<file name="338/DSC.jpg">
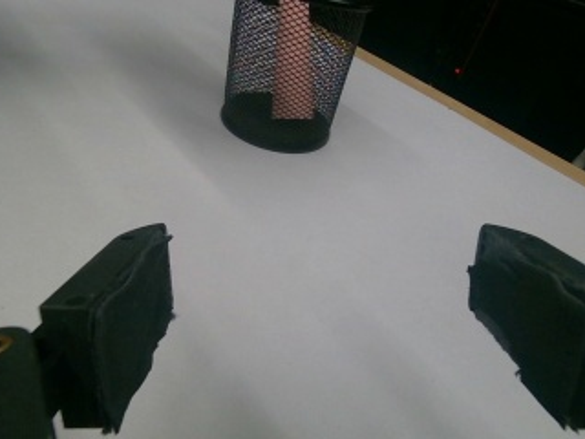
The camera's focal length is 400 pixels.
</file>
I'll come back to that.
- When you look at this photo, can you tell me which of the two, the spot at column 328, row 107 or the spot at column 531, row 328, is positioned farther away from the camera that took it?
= spot at column 328, row 107
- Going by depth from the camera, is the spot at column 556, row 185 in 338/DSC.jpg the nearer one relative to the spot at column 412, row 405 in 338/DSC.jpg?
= no
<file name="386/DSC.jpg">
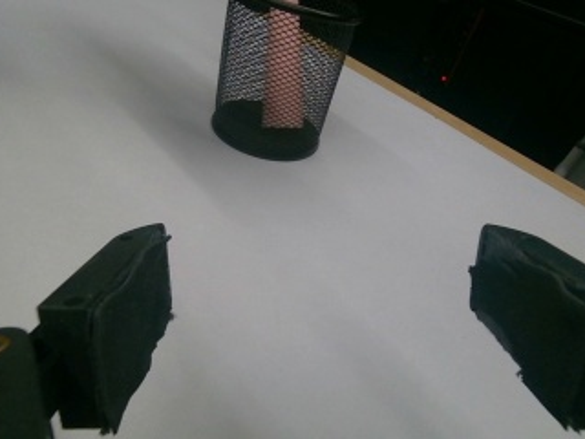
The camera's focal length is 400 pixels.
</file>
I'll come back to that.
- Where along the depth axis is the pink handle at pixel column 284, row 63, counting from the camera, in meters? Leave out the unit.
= 0.237
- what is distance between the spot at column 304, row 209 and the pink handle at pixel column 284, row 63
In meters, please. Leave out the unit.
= 0.088
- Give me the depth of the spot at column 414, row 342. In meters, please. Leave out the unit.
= 0.184
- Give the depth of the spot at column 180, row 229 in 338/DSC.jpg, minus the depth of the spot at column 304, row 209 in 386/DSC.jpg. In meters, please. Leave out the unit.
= -0.046
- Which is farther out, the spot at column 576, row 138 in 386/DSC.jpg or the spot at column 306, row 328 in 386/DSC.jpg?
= spot at column 576, row 138 in 386/DSC.jpg
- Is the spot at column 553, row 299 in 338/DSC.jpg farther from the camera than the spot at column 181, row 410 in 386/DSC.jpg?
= no
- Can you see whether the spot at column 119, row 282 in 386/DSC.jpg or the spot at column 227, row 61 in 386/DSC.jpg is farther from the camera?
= spot at column 227, row 61 in 386/DSC.jpg
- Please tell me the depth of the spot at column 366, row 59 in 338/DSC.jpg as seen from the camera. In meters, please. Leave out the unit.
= 0.549
